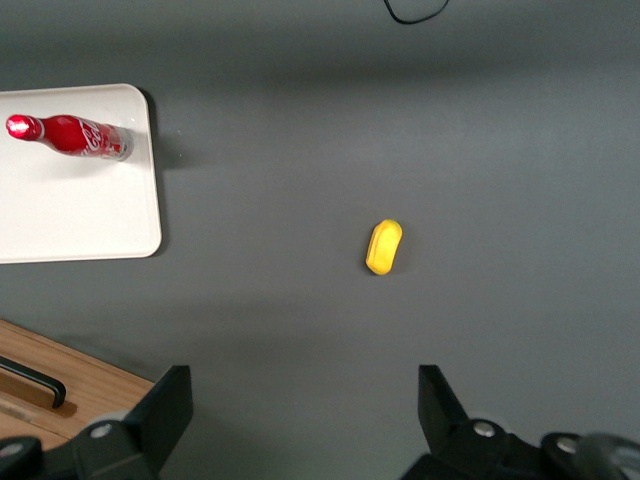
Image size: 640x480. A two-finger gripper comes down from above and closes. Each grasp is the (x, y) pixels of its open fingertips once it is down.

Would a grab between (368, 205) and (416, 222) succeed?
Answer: No

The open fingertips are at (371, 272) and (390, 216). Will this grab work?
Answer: Yes

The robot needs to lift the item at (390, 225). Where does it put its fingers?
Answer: [[363, 239], [399, 250]]

